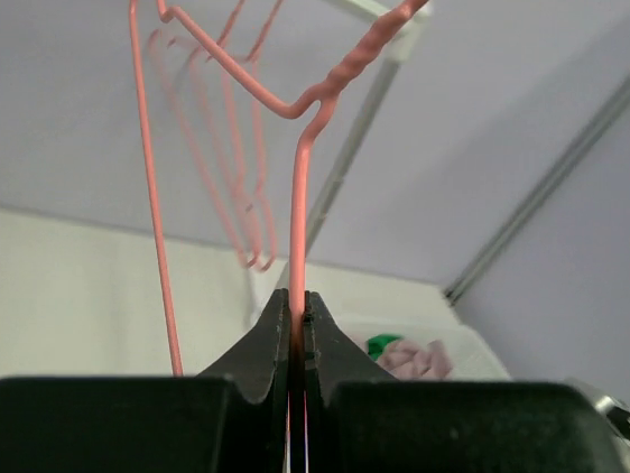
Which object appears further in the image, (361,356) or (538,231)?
(538,231)

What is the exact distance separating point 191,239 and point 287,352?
77.8 centimetres

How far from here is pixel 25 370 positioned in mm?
514

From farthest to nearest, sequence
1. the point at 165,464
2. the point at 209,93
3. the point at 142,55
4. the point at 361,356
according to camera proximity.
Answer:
the point at 209,93 → the point at 142,55 → the point at 361,356 → the point at 165,464

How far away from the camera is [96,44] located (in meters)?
0.584

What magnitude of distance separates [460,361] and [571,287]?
0.302 meters

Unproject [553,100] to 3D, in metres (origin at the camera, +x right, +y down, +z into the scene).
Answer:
(0.461, -0.264, 0.854)

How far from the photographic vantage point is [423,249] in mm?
1040

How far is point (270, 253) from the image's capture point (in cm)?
90.8

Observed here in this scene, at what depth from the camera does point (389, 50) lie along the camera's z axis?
495 mm

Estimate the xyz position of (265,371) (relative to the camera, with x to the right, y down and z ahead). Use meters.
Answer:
(-0.009, 0.026, 0.082)

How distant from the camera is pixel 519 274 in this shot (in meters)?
1.031

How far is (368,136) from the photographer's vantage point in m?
0.794

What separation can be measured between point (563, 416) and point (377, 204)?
0.888 meters

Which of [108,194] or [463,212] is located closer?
[108,194]

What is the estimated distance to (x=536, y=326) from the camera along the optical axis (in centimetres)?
96.7

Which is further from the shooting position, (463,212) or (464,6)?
(463,212)

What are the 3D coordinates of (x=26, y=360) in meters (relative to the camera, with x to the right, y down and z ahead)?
(-0.356, 0.153, 0.523)

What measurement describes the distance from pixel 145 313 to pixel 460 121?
64.9cm

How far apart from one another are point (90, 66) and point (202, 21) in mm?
167

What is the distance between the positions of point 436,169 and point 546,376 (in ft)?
1.637

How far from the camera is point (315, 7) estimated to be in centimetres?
63.1

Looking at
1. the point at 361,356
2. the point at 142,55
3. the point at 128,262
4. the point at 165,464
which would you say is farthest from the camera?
the point at 128,262
